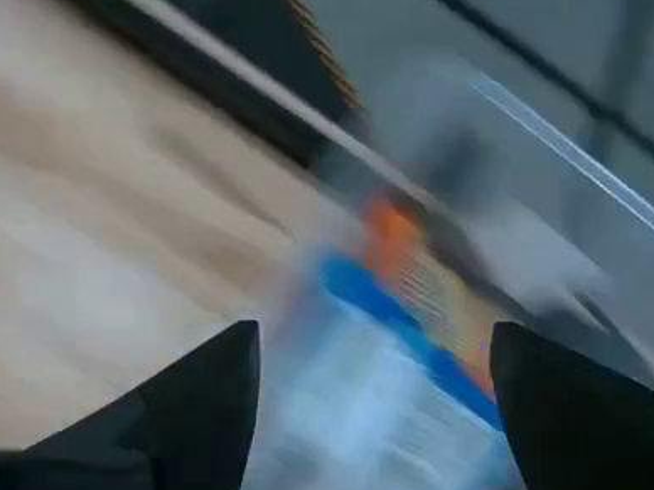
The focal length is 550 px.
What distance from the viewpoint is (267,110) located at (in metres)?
0.342

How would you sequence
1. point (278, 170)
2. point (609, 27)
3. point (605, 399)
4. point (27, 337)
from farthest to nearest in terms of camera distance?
point (609, 27) → point (278, 170) → point (27, 337) → point (605, 399)

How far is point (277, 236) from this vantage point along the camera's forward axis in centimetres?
31.3

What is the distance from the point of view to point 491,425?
0.896ft

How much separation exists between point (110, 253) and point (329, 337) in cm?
11.9

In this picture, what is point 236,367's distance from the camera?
0.282ft

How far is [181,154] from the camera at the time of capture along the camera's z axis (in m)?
0.314

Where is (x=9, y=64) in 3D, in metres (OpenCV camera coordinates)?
(-0.175, -0.099, 0.301)

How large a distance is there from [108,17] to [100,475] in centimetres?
34.4

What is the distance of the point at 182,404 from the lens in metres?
0.070

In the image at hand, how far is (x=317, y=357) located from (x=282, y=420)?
3.4cm

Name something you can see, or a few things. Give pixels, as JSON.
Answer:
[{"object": "blue-and-white noodle packet", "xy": [363, 401]}, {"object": "clear plastic bin", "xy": [570, 165]}]

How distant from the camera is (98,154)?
11.73 inches

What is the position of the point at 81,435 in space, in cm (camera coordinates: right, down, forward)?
(-2.8, 2.2, 6.2)

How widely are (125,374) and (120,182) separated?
103 millimetres

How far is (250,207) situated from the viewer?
1.034 feet

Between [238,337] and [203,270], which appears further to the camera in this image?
[203,270]
